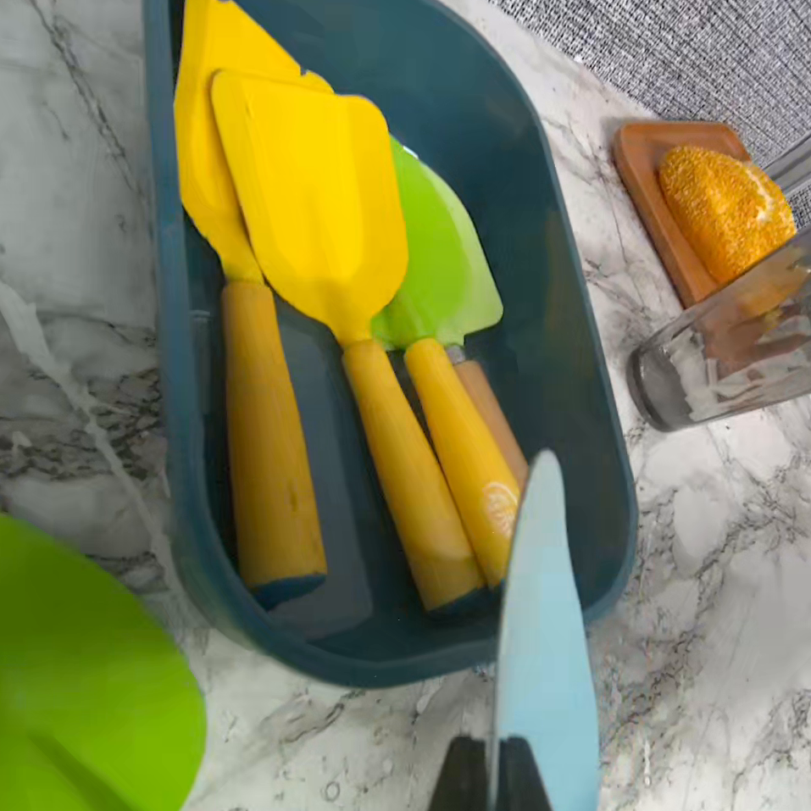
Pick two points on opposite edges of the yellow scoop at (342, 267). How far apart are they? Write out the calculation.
Real size ≈ 18.7 cm
Edge pixels: (289, 83), (440, 607)
Size in the image = √((440 - 289)² + (607 - 83)²) = 545 px
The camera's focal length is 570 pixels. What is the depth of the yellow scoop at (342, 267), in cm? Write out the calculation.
Distance = focal length × real size / size in the image = 570 × 18.7 / 545 = 19.6 cm
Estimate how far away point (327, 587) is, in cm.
19.4
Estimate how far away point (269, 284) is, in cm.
20.6
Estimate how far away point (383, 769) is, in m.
0.190
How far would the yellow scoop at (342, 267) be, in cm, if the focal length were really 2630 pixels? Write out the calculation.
Distance = focal length × real size / size in the image = 2630 × 18.7 / 545 = 90.2 cm
